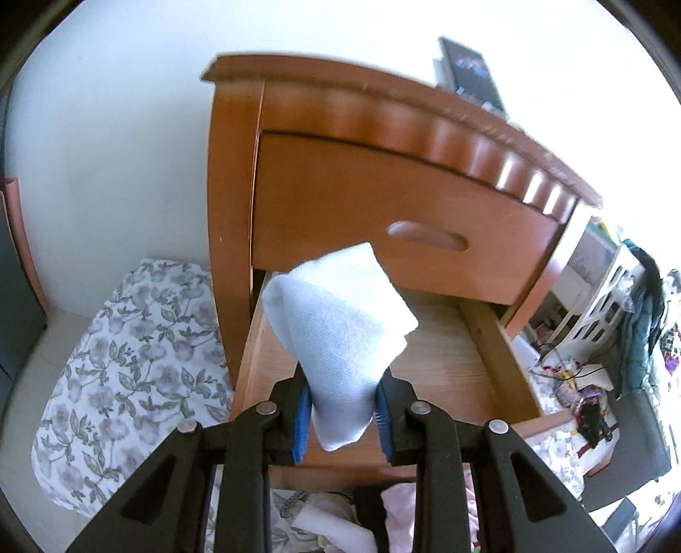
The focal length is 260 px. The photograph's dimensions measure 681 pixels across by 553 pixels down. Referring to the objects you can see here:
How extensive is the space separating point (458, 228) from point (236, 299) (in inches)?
10.39

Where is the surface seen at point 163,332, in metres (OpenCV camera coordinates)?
(-0.385, 0.087, 0.474)

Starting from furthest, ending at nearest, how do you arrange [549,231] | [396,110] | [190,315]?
[190,315] > [549,231] > [396,110]

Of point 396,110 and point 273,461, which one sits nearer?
point 273,461

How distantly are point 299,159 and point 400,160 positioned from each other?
3.55 inches

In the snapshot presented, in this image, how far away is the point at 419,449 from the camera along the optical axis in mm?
64

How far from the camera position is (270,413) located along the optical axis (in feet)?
0.242

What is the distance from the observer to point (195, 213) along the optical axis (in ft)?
1.966

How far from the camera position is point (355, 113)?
17.7 cm

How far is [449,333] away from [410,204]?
10.18 inches

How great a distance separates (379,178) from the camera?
22.1 cm

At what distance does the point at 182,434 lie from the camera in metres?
0.060

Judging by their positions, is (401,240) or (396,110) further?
(401,240)

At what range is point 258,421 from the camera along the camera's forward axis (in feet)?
0.228

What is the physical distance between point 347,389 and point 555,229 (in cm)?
34.2

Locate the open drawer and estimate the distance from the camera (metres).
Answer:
(430,353), 0.367 metres

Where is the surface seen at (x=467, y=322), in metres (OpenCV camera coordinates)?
(0.233, 0.054, 0.432)

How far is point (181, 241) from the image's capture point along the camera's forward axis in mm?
645
